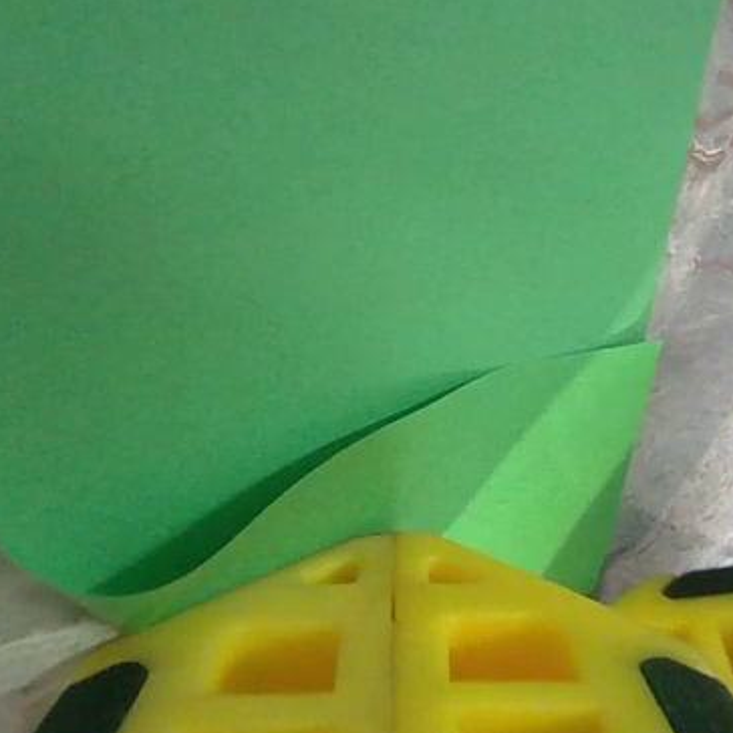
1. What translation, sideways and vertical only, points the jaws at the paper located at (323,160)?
left: 0.6 centimeters / up: 5.1 centimeters
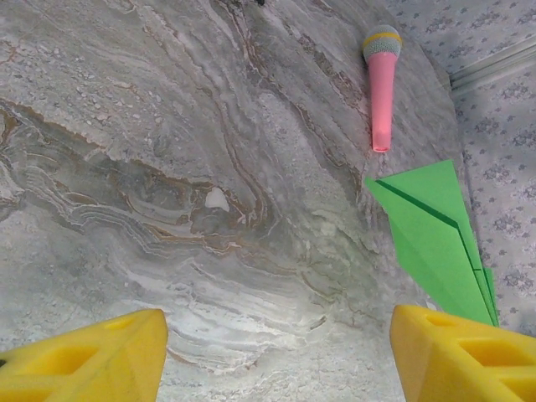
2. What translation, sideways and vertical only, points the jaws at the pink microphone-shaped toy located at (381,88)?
right: 13.9 centimeters / up: 2.0 centimeters
